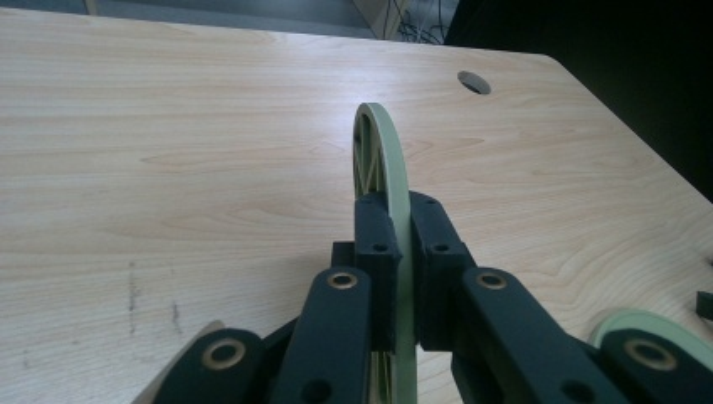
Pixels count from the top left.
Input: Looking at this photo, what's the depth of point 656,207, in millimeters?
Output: About 428 mm.
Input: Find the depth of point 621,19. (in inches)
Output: About 38.2 in.
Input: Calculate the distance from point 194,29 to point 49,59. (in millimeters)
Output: About 127 mm.
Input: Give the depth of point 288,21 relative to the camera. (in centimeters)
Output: About 158.5 cm.
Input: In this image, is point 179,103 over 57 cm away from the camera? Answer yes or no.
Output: No.
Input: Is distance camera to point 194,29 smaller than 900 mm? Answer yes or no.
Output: Yes.
